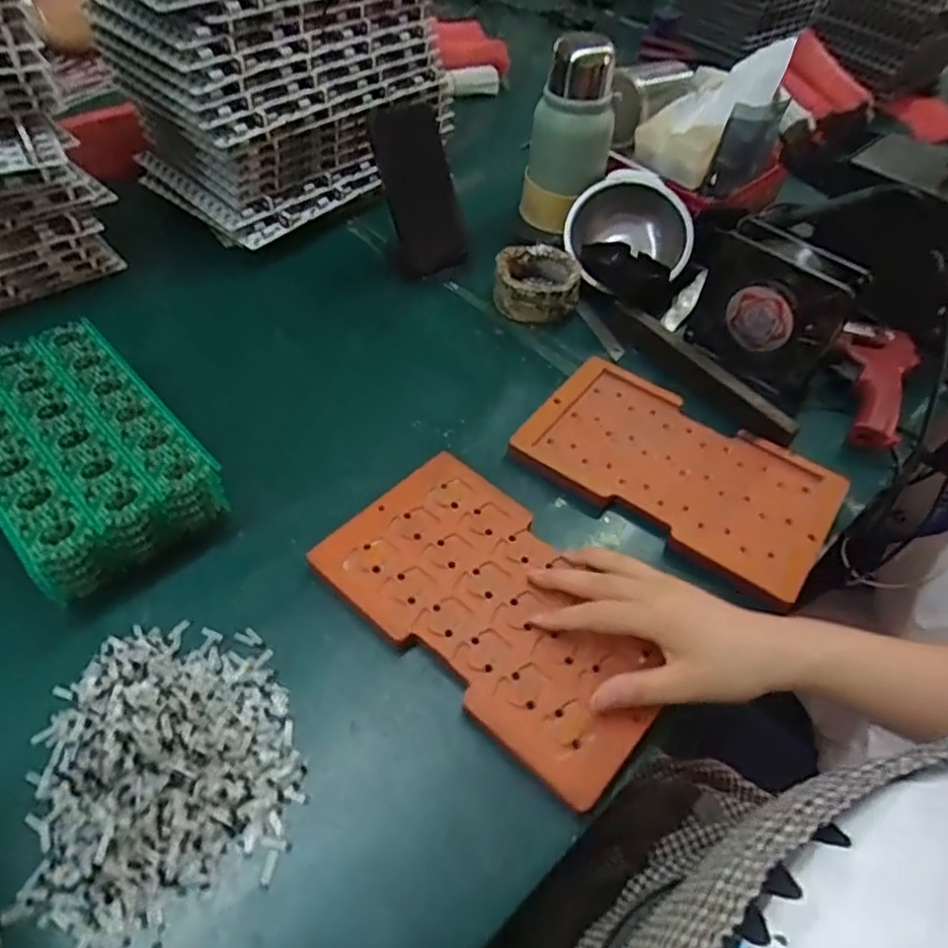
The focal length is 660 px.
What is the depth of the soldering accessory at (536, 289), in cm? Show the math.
Opposite edges: (493, 284), (580, 284)
Real span: about 8.7 cm
Span in the image = 580 - 493 = 87 px
Distance = focal length * real span / span in the image = 660 * 8.7 / 87 = 66.0 cm
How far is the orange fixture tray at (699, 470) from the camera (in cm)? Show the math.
Opposite edges: (549, 396), (821, 552)
Real span: about 25.8 cm
Span in the image = sqrt((821 - 549)^2 + (552 - 396)^2) = 314 px
Distance = focal length * real span / span in the image = 660 * 25.8 / 314 = 54.2 cm
